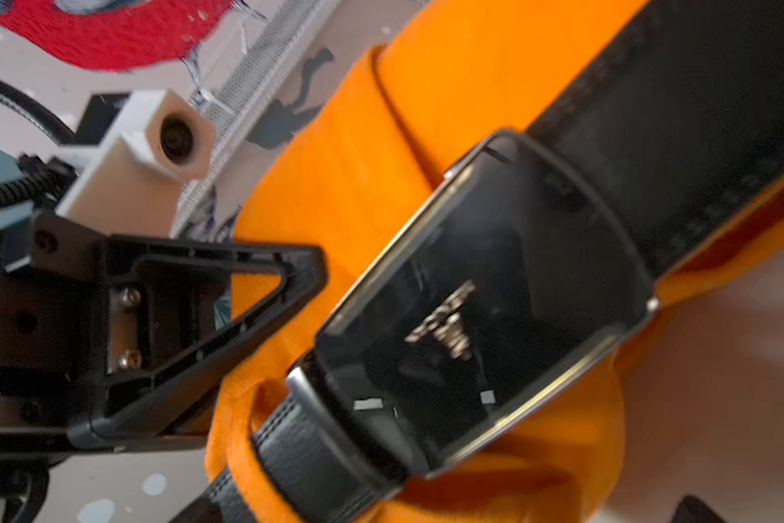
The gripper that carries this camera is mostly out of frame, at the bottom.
how far left-right is the black belt at (712, 71) relative to the hand
Answer in cm.
4.6 right
how far left-right is the belt buckle at (487, 311) relative to the hand
Answer in cm.
0.8 right
At what distance from the camera does the black belt at (712, 71) appear? Answer in cm.
7.9
you need to point at the black belt at (712, 71) - up or down in your camera picture?
up
